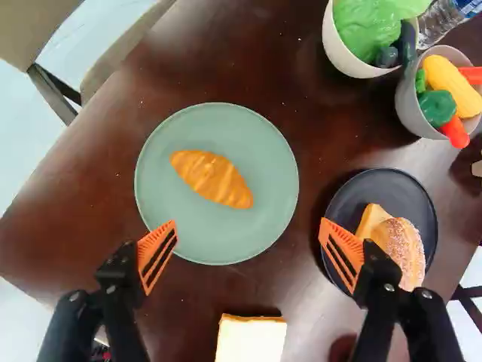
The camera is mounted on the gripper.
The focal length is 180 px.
If this photo were flipped left-to-right, would the rounded brown bun appear to the right or left of the brown crust?
[1] left
[2] right
Answer: 1
Reading this photo left to right like a line of text, which comes first, the rounded brown bun or the brown crust?
[1] the rounded brown bun
[2] the brown crust
Answer: 2
